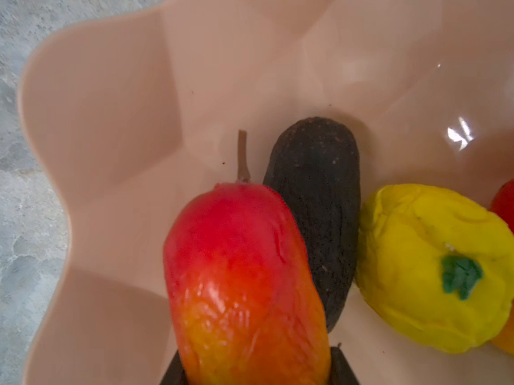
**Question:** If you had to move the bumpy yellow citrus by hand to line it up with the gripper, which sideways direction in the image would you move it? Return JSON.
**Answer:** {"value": "left"}

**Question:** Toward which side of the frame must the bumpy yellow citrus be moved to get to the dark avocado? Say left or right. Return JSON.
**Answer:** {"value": "left"}

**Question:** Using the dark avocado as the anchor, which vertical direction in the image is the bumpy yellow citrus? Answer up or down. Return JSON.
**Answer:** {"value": "down"}

